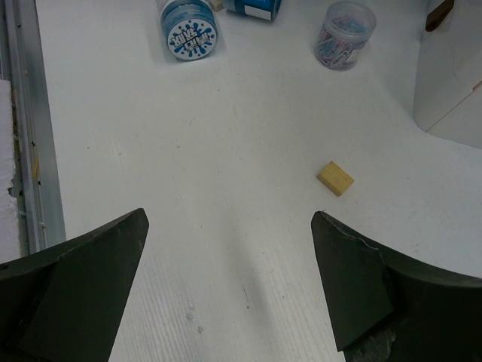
If the arm picks up the small yellow eraser @ <334, 177> and sets it down on the blue-white canister @ <188, 23>, is its sideways motion in the image leftward?
[A] yes
[B] no
-> [A] yes
Would choosing the blue-white canister @ <188, 23> be an error if the request was for whichever of the blue-white canister @ <188, 23> and the small yellow eraser @ <334, 177> is further left in the image?
[A] no
[B] yes
-> [A] no
